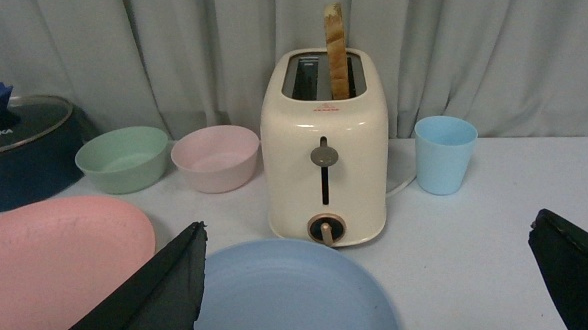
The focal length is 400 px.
If the light blue cup at pixel x=438, y=172 were moved across to the opposite side of the gripper, which way would it go in the image, left or right? Format: JSON
Answer:
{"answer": "left"}
In the camera's view, which direction should the gripper travel to reach the light blue cup at pixel x=438, y=172, left or right? Format: JSON
Answer:
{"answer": "right"}
